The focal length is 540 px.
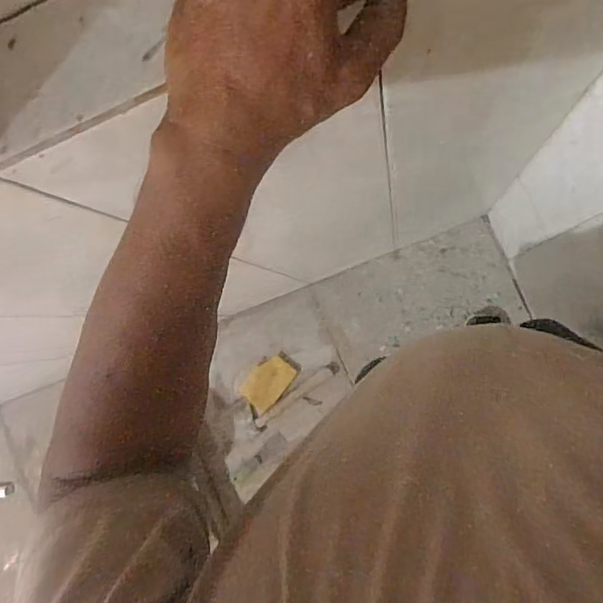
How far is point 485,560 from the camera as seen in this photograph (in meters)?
0.377

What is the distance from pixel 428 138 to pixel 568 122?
544 millimetres

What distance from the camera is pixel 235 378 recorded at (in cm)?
144.4

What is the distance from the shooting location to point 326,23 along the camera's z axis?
25.3cm

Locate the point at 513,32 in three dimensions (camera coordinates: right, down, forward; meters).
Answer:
(0.408, -0.518, 1.041)

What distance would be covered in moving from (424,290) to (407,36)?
58.5 centimetres

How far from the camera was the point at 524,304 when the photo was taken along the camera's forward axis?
4.234 ft

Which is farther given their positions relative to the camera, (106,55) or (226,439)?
(226,439)

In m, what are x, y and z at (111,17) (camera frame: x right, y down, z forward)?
(-0.109, -0.164, 0.310)

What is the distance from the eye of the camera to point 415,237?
4.395ft

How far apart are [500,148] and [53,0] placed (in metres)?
1.063

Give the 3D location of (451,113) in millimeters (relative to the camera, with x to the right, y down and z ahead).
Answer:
(329, -411, 1180)

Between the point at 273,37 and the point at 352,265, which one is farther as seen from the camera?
the point at 352,265

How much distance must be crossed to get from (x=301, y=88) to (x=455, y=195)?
108.4 centimetres

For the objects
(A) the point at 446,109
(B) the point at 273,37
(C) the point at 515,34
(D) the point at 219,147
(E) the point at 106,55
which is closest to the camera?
(B) the point at 273,37

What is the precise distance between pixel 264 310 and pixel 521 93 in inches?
30.71

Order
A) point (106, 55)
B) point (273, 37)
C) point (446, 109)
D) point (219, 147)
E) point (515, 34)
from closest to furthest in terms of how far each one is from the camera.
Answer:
point (273, 37) → point (219, 147) → point (106, 55) → point (515, 34) → point (446, 109)

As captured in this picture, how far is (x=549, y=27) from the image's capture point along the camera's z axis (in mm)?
1007

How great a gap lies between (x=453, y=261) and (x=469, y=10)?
1.817ft

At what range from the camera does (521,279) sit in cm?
129.2

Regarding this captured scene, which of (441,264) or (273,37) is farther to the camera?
(441,264)

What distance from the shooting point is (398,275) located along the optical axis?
1.381 m

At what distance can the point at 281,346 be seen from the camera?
4.697 ft
